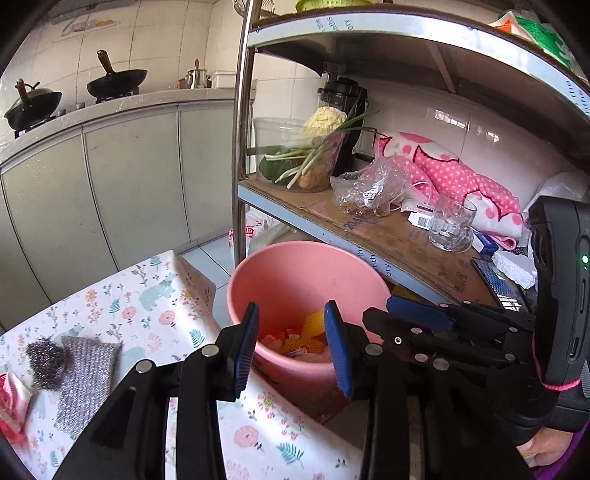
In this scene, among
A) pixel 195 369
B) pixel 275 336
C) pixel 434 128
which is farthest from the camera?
pixel 434 128

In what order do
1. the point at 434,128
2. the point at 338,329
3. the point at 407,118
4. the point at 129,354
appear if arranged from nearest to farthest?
1. the point at 338,329
2. the point at 129,354
3. the point at 434,128
4. the point at 407,118

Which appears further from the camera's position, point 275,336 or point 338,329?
point 275,336

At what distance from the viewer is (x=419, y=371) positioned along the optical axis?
0.07 meters

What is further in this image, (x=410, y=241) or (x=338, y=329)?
(x=410, y=241)

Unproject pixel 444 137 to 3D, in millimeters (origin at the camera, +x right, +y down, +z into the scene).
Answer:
(433, -324, 487)

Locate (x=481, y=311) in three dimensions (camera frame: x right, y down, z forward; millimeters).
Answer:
(146, 47, 127)

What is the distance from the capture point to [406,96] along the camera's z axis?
50.2 centimetres

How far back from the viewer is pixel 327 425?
0.34 m

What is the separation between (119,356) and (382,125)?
82.1 centimetres

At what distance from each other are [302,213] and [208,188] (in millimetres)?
742

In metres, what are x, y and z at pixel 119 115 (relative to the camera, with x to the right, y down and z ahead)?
(-0.616, -0.481, 0.520)

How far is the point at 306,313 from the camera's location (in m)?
0.46

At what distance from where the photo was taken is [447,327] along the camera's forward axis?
0.432 ft

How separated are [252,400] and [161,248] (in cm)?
97.6

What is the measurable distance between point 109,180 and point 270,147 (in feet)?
2.15

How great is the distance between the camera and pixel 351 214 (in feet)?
1.38

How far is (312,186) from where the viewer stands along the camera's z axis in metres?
0.50

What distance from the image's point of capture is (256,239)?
620 mm

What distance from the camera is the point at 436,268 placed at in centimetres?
31.1

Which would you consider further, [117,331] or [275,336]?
[275,336]

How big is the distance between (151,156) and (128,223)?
0.29m

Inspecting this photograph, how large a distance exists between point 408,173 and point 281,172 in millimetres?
265
